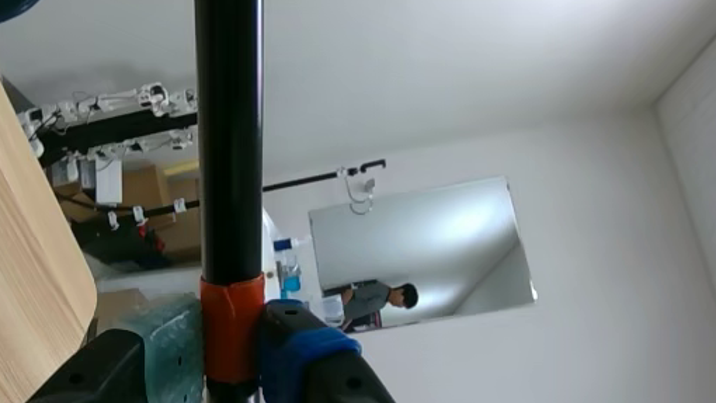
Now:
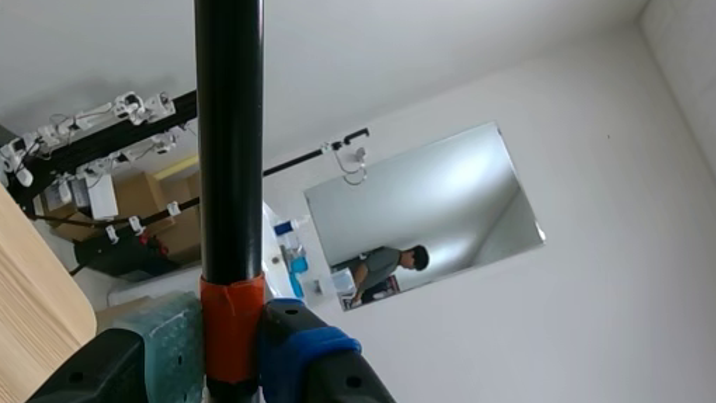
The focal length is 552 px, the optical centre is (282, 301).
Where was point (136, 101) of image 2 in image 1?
[162, 93]
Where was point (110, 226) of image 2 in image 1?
[112, 212]
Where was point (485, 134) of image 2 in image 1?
[493, 186]
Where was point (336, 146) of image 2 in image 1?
[351, 172]
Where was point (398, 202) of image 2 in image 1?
[396, 239]
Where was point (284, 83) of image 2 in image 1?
[308, 102]
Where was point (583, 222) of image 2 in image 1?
[575, 288]
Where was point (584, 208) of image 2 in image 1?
[579, 275]
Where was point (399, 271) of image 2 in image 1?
[386, 308]
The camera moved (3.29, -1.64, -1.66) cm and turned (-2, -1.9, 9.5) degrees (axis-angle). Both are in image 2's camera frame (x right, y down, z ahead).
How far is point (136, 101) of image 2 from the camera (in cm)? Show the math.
In image 1: (162, 93)
Lens distortion: small
Corrected for the turn = (162, 93) rotated by (2, 1.9, -9.5) degrees = (145, 94)
Disparity in x = 145 - 136 = 9 px, too small to triangulate
Depth by eye ~ 176.4 cm
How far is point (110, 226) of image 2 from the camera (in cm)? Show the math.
In image 1: (112, 212)
Lens distortion: small
Corrected for the turn = (112, 212) rotated by (2, 1.9, -9.5) degrees = (117, 221)
Disparity in x = 117 - 110 = 7 px, too small to triangulate
Depth by eye ~ 192.9 cm
